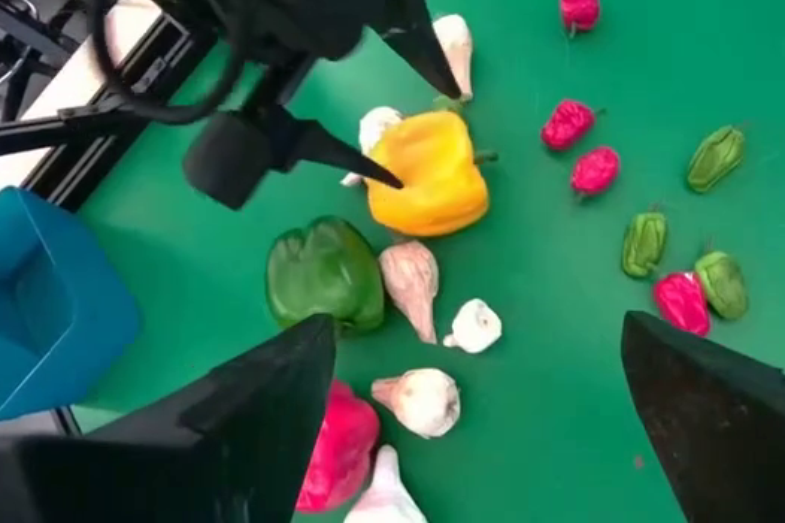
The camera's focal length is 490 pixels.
Input: How much lateral travel brings the tool tip in line with the yellow bell pepper seen at (421, 150), in mm? A rough figure will do. Don't use digits.
Output: Seventeen millimetres left
Input: how far is the yellow bell pepper seen at (421, 150) in front of gripper along the direction its pointing
(Unit: mm) A rough figure will do. Don't use digits.
Output: Two hundred eight millimetres
Input: As viewed from the wrist camera, by how much is the yellow bell pepper seen at (421, 150) above or below the gripper's line, in mm? A rough figure will do. Don't use digits.
Output: Ten millimetres up
